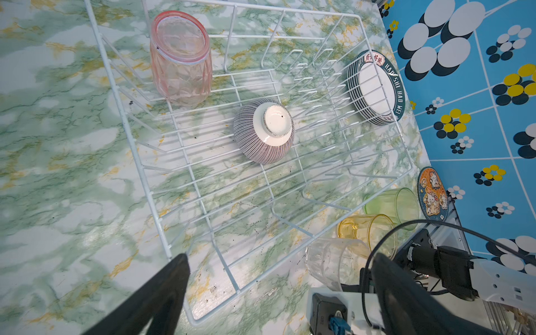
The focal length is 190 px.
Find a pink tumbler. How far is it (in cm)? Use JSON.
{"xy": [181, 62], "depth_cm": 21.7}
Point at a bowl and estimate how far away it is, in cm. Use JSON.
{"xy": [264, 130], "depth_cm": 29.2}
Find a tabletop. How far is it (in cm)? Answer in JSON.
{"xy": [58, 145], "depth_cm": 23.9}
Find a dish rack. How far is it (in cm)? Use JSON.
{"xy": [203, 179], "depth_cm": 31.1}
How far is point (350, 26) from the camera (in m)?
0.577
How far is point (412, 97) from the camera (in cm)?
70.4
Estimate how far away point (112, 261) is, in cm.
24.3
